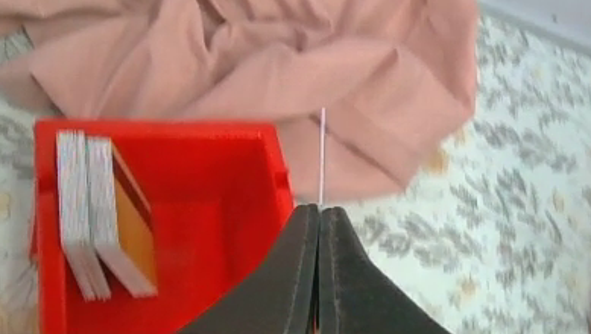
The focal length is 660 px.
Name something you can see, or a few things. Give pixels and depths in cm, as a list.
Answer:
- thin card (322,157): 39.1 cm
- red tray (155,129): 32.5 cm

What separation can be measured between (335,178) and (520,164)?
20.1cm

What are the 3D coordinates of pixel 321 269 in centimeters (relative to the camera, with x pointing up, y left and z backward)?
(-1.7, -0.4, -10.7)

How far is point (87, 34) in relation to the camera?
36.9 cm

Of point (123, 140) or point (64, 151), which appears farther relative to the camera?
point (123, 140)

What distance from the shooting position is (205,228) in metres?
0.39

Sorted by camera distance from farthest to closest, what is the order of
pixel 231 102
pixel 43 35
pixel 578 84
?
1. pixel 578 84
2. pixel 43 35
3. pixel 231 102

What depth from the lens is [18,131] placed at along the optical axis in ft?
1.24

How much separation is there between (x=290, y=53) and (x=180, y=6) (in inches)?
2.86

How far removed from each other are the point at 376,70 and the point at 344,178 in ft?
0.23

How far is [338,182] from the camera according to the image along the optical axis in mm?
404

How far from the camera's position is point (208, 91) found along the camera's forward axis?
35.1 centimetres

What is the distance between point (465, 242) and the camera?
465 mm

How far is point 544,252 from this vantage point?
48.8 centimetres

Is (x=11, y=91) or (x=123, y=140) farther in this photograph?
(x=11, y=91)

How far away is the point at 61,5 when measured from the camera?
1.260 feet

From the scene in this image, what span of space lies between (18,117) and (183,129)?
0.11m

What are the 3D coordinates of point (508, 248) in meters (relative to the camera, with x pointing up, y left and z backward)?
(-0.060, -0.157, -0.477)
